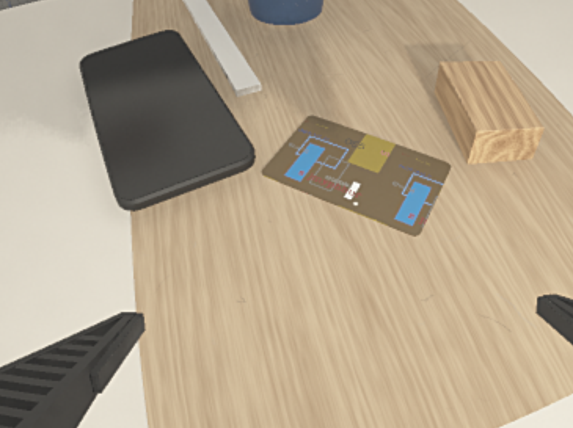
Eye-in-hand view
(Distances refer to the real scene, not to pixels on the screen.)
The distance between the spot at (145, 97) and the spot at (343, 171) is 12.8 cm.
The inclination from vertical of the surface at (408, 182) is 90 deg.
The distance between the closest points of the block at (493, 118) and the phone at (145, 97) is 11.1 cm.
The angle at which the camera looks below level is 51 deg.
